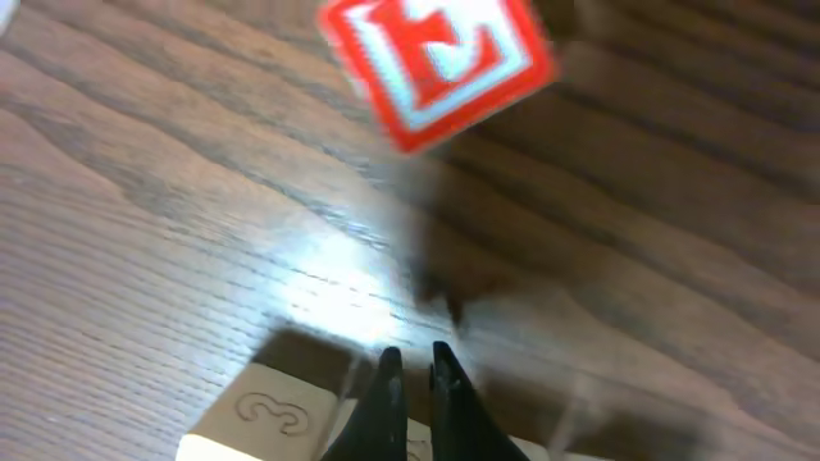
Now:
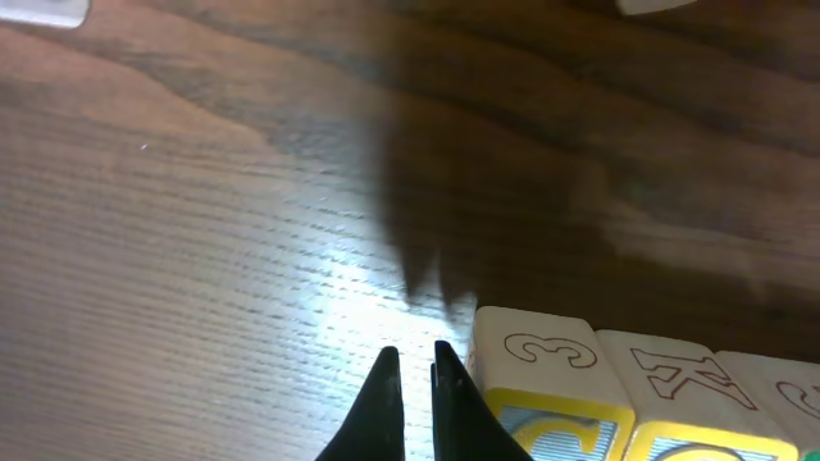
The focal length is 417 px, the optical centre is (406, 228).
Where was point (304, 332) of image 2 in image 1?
[140, 365]
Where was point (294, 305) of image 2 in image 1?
[134, 339]
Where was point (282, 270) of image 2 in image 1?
[126, 306]
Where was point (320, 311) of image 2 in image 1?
[156, 349]
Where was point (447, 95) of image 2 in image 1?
[275, 183]
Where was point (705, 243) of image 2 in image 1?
[480, 340]
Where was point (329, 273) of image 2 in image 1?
[167, 315]
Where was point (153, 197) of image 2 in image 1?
[19, 225]
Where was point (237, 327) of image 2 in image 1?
[81, 351]
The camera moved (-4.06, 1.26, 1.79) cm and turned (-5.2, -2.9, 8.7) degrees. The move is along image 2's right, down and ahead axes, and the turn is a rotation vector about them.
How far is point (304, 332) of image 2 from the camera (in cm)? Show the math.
Same point in image 1: (140, 365)
Lens distortion: small
Corrected for the turn = (140, 365) rotated by (5.2, 2.9, -8.7) degrees = (195, 356)
Shift in x = 195 - 304 = -109 px
Pixels from centre = 195 - 406 = -211 px
Depth = (focal length × move right - pixels from centre × move ahead) / shift = (417 × (-4.06) - (-211) × 1.79) / (-109) = (-1693.02 - (-377.69)) / (-109) = -1315.33 / (-109) = 12.1 cm
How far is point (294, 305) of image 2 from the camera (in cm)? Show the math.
Same point in image 1: (134, 339)
Lens distortion: small
Corrected for the turn = (134, 339) rotated by (5.2, 2.9, -8.7) degrees = (185, 333)
Shift in x = 185 - 294 = -109 px
Pixels from centre = 185 - 406 = -221 px
Depth = (focal length × move right - pixels from centre × move ahead) / shift = (417 × (-4.06) - (-221) × 1.79) / (-109) = (-1693.02 - (-395.59)) / (-109) = -1297.43 / (-109) = 11.9 cm
